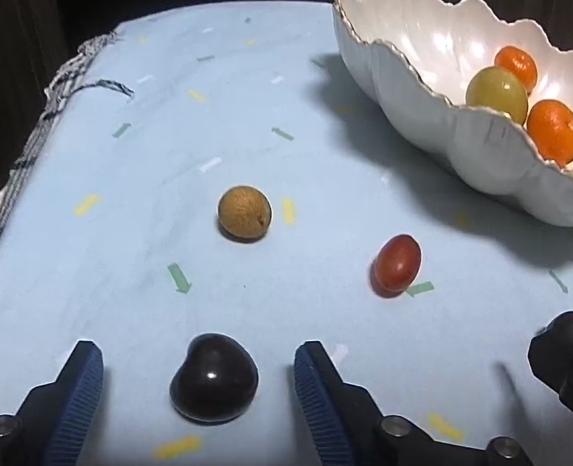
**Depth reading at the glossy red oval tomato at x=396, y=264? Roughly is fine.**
It's about 6 inches away.

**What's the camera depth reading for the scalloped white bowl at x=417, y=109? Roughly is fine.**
Around 7 inches.

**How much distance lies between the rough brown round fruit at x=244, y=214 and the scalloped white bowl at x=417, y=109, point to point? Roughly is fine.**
About 4 inches, straight-line.

